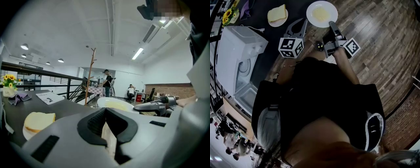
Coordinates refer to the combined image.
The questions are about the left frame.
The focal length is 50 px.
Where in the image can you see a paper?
[49,98]

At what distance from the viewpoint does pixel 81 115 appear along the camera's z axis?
0.226ft

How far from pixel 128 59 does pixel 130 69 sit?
83.8 cm

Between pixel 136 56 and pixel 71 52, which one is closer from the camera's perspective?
pixel 136 56

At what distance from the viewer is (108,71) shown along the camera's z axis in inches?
87.90

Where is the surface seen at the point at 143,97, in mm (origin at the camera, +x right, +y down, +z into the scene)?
(3025, 1039, 3252)

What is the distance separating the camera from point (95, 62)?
12.804 ft

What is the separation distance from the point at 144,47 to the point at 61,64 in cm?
688.1

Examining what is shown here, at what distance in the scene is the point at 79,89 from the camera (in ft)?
11.151

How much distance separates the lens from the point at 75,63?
393.6 centimetres

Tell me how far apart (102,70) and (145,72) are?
3799 millimetres

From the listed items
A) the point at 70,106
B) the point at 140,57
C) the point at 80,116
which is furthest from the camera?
the point at 140,57

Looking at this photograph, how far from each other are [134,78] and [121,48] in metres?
2.472

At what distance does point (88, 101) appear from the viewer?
6.735ft

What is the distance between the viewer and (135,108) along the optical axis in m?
0.147

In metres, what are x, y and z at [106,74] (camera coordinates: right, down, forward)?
(0.087, -0.462, 2.241)

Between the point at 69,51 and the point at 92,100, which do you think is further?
the point at 69,51

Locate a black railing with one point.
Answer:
[39, 69]

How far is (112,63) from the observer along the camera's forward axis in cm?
380.1
